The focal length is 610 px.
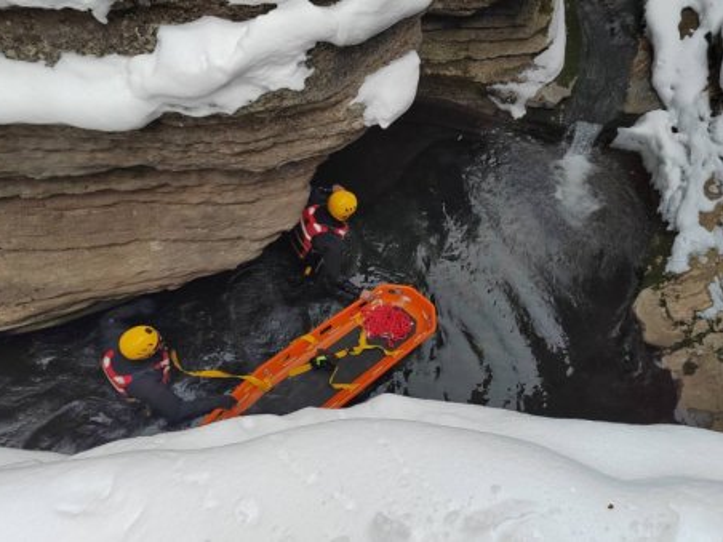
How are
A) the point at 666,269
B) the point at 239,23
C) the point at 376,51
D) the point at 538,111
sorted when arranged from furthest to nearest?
the point at 538,111, the point at 666,269, the point at 376,51, the point at 239,23

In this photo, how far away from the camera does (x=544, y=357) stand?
599 cm

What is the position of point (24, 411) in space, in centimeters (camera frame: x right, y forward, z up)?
(-288, 523, -120)

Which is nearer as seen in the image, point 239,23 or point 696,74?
point 239,23

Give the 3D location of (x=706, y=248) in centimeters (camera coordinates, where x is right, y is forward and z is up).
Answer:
(341, 608, 22)

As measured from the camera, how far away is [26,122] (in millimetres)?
3951

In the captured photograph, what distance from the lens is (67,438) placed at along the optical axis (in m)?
5.21

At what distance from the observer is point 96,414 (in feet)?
17.5

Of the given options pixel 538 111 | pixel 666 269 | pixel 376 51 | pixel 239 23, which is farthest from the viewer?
pixel 538 111

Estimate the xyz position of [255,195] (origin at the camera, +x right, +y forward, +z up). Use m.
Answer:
(-0.90, 5.18, 0.64)

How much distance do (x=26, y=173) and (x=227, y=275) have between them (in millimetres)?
2131

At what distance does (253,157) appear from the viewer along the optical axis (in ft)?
15.6

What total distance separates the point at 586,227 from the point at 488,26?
245cm

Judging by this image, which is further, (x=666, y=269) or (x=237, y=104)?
(x=666, y=269)

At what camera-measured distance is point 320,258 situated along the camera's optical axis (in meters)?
5.89

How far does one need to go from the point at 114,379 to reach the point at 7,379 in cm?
116

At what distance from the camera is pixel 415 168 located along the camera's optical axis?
23.1 ft

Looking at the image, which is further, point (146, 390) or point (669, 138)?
point (669, 138)

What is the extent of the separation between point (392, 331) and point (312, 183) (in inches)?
75.6

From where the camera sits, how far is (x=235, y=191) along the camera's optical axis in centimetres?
509

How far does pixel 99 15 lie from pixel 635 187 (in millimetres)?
5771

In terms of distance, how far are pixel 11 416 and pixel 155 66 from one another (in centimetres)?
331

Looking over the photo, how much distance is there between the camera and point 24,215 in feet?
15.3
